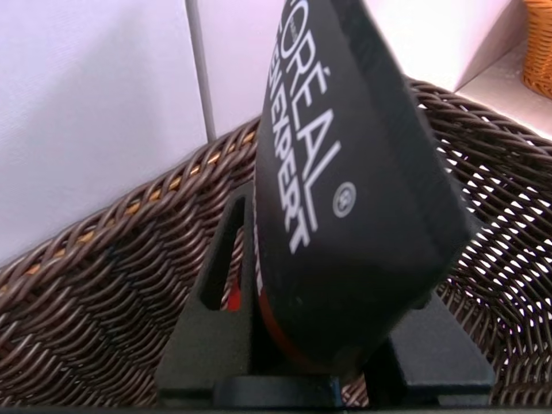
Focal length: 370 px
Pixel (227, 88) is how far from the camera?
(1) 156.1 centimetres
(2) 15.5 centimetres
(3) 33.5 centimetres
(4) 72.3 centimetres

2

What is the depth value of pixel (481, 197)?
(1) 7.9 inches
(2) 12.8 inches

1

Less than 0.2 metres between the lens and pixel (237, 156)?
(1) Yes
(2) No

1

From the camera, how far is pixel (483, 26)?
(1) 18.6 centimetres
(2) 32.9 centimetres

2

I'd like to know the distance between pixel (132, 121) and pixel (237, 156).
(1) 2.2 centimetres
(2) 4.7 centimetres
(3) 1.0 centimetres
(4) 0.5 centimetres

2

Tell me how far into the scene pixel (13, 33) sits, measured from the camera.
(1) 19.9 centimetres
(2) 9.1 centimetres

2

